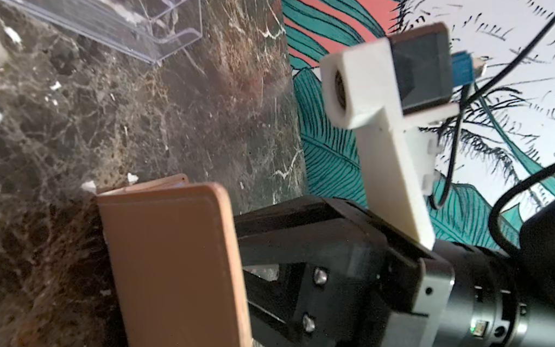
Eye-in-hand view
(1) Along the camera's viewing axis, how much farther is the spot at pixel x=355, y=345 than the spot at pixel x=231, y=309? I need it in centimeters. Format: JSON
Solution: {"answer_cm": 7.2}
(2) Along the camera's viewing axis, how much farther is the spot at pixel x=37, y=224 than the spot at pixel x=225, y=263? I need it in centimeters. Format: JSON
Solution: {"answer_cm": 3.1}
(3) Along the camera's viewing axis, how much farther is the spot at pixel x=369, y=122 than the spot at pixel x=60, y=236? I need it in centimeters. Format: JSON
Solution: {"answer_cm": 4.5}
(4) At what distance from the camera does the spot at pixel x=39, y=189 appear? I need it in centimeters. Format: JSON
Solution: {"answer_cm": 11.6}
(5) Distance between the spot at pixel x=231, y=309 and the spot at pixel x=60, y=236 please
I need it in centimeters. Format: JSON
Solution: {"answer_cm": 7.7}
